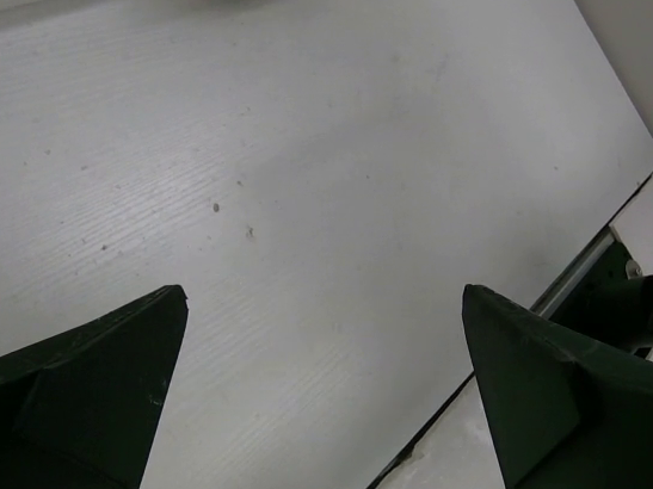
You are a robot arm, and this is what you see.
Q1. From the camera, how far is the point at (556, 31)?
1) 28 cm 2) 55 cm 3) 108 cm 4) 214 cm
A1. 2

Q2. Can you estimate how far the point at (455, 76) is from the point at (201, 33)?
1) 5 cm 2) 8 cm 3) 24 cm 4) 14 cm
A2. 3

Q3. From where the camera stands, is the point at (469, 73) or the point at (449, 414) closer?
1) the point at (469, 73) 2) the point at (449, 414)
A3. 2

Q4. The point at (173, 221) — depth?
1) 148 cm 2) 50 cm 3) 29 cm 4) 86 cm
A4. 3

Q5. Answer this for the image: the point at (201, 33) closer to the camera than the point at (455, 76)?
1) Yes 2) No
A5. 1

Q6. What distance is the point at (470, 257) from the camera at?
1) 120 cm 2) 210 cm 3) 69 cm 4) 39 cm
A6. 4

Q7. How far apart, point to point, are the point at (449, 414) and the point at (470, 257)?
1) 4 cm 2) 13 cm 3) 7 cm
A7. 2

